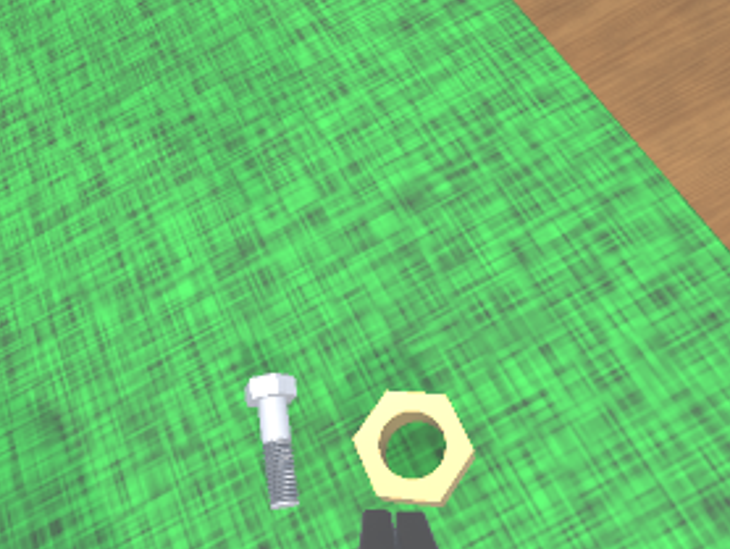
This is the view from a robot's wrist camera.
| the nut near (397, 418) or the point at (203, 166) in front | the nut near (397, 418) |
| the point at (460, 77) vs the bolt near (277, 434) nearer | the bolt near (277, 434) |
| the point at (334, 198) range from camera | 32.4 cm |
